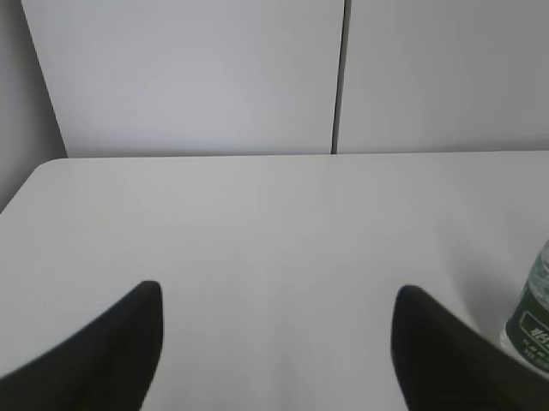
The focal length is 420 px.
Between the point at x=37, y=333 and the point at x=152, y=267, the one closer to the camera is the point at x=37, y=333.
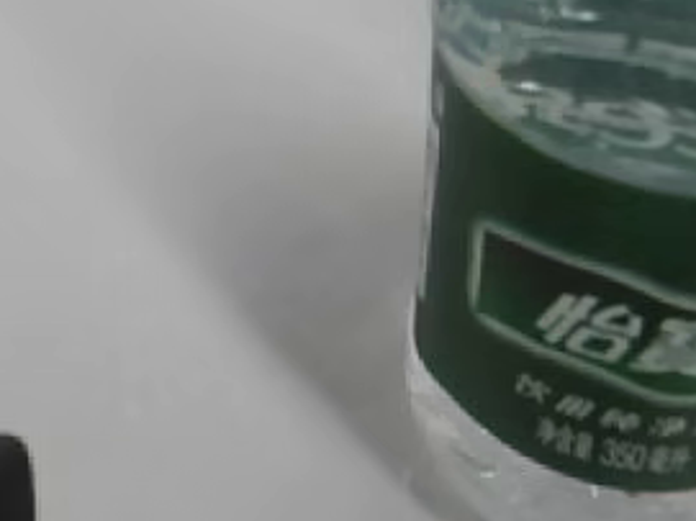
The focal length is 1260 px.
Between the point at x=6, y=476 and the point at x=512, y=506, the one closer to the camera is the point at x=6, y=476.
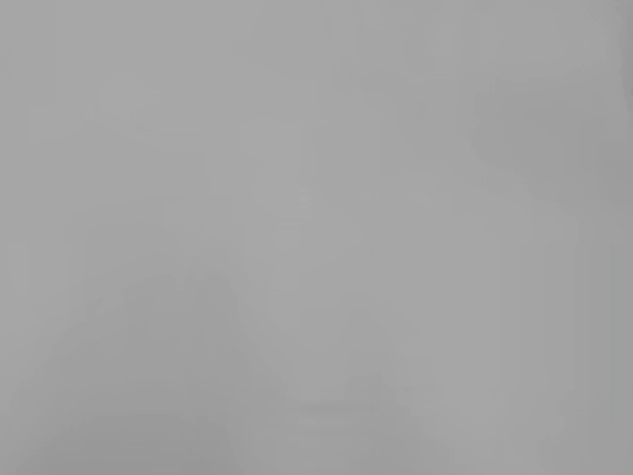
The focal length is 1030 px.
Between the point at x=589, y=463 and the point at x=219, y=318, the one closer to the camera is the point at x=589, y=463.
